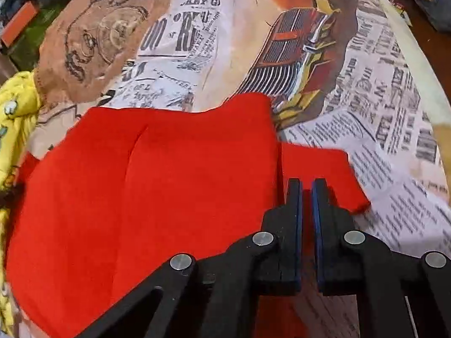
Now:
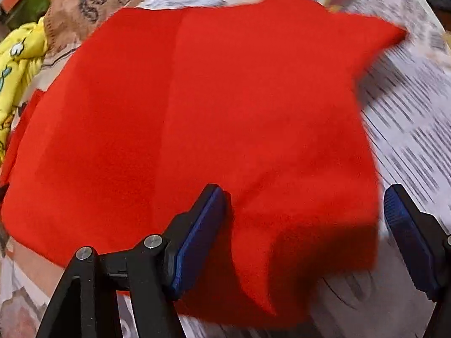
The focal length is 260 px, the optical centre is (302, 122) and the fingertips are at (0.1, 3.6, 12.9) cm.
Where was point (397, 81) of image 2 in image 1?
[364, 225]
